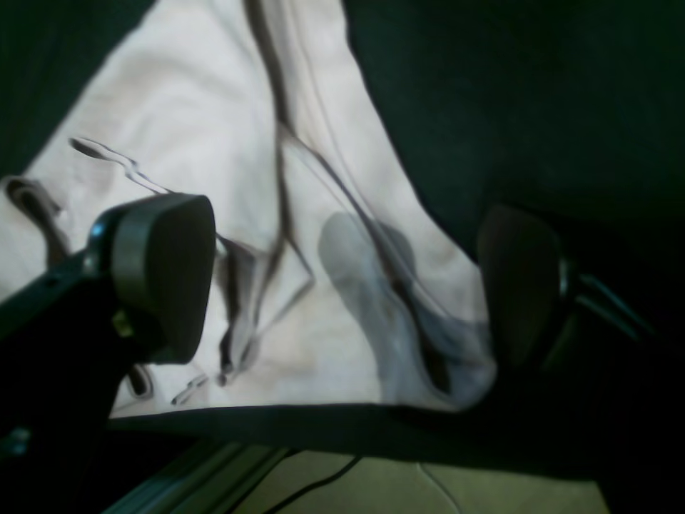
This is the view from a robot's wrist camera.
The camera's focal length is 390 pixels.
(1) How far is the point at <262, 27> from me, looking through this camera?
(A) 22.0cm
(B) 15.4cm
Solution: B
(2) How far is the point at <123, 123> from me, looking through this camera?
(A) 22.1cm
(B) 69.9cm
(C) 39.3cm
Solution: A
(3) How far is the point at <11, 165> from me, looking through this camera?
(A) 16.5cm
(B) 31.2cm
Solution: B
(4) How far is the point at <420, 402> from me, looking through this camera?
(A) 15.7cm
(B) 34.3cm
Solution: A
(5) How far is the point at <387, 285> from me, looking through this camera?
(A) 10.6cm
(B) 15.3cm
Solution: B
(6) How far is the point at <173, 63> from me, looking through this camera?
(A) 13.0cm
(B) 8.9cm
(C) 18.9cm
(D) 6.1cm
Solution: C
